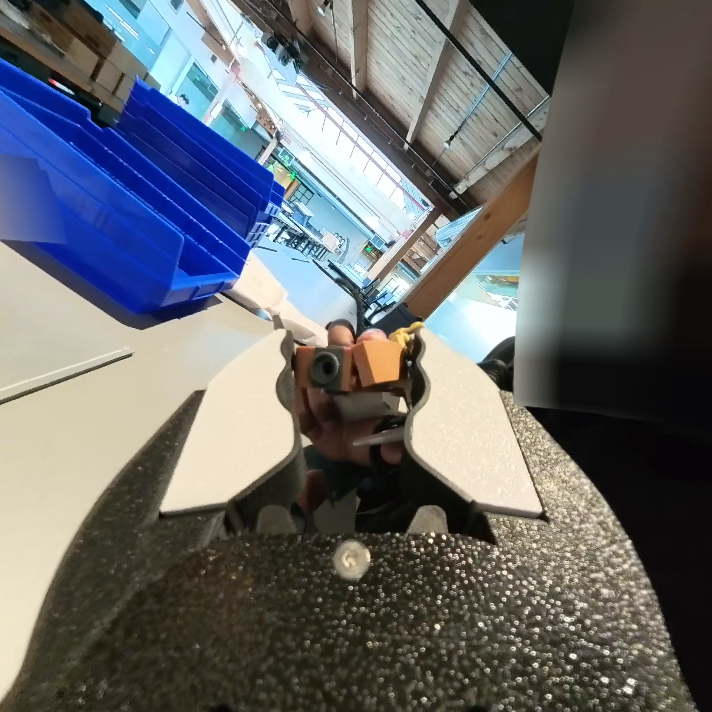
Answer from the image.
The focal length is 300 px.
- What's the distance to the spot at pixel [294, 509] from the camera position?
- 24.7 cm
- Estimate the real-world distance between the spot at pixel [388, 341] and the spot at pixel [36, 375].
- 23.4 cm
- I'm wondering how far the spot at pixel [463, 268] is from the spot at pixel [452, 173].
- 418.4 cm
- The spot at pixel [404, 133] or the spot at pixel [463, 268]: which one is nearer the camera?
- the spot at pixel [463, 268]
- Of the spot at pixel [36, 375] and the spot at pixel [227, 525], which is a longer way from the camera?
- the spot at pixel [36, 375]
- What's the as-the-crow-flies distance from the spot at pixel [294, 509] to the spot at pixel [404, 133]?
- 606.0 cm
